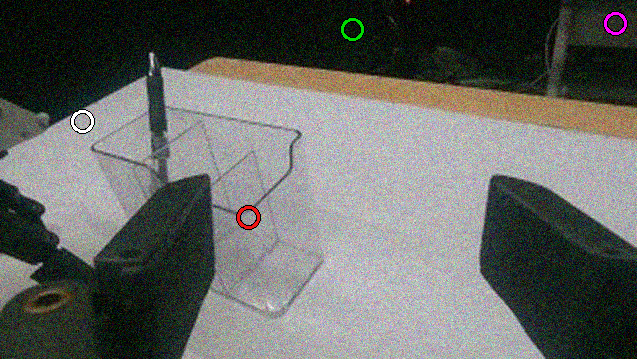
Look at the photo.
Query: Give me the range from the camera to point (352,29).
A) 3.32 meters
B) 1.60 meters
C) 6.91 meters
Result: B
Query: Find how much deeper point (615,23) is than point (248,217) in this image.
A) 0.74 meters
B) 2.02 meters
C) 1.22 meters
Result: C
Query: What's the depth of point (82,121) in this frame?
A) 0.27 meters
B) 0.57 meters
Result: B
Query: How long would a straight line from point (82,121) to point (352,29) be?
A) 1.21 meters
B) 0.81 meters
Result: A
